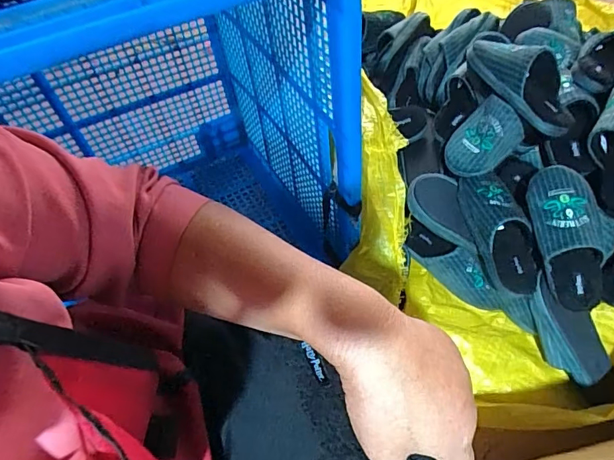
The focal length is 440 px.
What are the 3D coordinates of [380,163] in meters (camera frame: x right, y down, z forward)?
(0.149, -0.135, 0.882)

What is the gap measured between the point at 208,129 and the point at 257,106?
0.212 meters

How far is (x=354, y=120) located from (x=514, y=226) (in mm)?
367

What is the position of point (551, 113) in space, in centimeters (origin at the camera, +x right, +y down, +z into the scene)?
(42.7, -20.4, 74.0)

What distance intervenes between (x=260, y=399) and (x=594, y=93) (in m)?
0.833

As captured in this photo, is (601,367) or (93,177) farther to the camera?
(601,367)

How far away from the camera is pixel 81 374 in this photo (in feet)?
0.796

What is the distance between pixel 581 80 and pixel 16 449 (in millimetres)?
993

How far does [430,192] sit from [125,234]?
0.664 metres

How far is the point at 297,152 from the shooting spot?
0.862 meters

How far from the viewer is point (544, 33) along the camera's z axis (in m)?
0.921

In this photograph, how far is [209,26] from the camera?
0.911 meters

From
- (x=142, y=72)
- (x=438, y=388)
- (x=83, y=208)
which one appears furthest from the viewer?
(x=142, y=72)

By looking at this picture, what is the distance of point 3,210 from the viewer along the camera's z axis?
9.77 inches

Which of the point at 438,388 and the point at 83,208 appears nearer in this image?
the point at 438,388

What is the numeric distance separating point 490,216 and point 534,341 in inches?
11.04

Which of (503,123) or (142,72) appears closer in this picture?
(503,123)

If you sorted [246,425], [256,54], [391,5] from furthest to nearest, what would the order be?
[391,5]
[256,54]
[246,425]

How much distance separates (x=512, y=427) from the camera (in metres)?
0.707

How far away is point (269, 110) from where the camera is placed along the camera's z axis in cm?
90.8

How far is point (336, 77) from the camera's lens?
585mm

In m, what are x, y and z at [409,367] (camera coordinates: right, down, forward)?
(0.060, 0.080, 0.258)

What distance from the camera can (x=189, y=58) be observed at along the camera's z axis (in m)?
0.964
